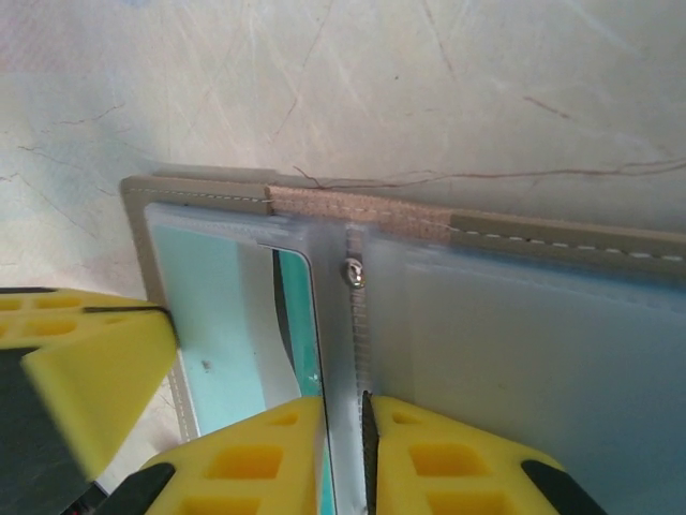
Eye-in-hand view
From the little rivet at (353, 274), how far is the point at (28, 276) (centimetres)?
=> The estimated distance from the point at (28, 276) to the little rivet at (353, 274) is 22.2 centimeters.
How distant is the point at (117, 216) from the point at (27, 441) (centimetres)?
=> The real-world distance between the point at (27, 441) and the point at (117, 216) is approximately 7.7 centimeters.
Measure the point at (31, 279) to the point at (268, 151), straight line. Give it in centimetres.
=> The Euclidean distance from the point at (31, 279) to the point at (268, 151) measures 20.2 centimeters.
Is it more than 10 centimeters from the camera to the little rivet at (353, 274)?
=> no
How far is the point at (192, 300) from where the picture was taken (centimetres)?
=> The point at (192, 300) is at a depth of 11.0 centimeters.
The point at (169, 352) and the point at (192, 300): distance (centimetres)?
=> Going straight from the point at (169, 352) to the point at (192, 300) covers 2.2 centimeters.
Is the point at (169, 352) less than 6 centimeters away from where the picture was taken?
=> no
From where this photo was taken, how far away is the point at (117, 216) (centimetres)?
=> From where the picture was taken, the point at (117, 216) is about 14.4 centimeters away.
